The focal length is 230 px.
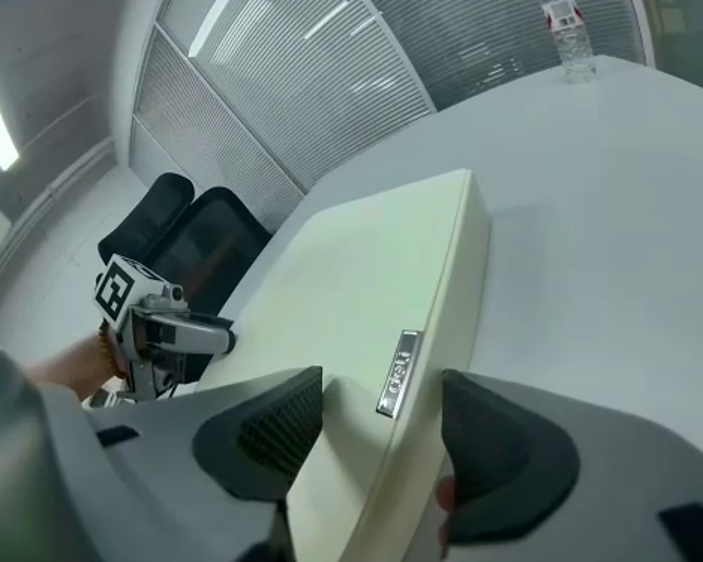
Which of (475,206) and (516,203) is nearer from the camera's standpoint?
(475,206)

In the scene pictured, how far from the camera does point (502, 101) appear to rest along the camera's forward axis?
328 mm

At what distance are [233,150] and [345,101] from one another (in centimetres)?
103.3

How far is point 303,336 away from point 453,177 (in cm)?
14.6

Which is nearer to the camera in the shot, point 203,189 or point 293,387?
point 293,387

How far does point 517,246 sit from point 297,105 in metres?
1.442

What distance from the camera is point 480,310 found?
0.469 ft

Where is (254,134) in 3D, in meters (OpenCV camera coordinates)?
(-0.699, -0.992, 1.356)

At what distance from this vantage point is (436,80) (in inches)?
30.51

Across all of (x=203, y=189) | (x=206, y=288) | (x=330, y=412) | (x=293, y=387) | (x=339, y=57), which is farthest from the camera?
(x=203, y=189)

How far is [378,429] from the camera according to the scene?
0.085 metres

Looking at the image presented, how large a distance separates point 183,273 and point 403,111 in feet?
3.824

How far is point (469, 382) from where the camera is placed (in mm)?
68

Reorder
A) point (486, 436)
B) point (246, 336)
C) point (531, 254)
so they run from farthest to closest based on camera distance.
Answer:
point (246, 336), point (531, 254), point (486, 436)

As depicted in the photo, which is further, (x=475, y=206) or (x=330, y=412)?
(x=475, y=206)

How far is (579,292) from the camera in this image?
0.100 m

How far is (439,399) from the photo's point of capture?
0.315 feet

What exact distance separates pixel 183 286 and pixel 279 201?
1376mm

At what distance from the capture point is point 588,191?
12.3 cm

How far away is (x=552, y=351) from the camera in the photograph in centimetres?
9.7

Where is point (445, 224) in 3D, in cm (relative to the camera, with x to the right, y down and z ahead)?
(5.3, -3.2, 11.8)

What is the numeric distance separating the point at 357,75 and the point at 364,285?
1249 millimetres

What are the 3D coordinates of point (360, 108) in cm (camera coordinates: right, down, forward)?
(2.4, -90.1, 100.9)
